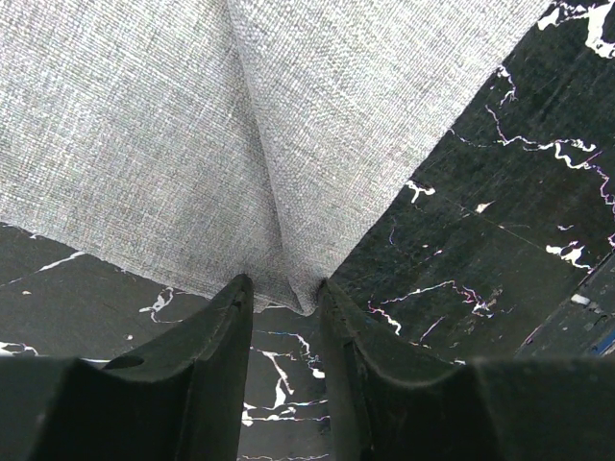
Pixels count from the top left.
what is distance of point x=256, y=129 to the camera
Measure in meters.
0.124
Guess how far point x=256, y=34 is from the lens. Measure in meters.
0.107
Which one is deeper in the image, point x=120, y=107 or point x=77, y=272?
point x=77, y=272
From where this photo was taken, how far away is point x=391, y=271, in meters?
0.180
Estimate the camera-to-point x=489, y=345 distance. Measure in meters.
0.233
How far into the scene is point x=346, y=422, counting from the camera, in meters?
0.078
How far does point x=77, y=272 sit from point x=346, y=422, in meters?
0.105
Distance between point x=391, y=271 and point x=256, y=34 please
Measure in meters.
0.111
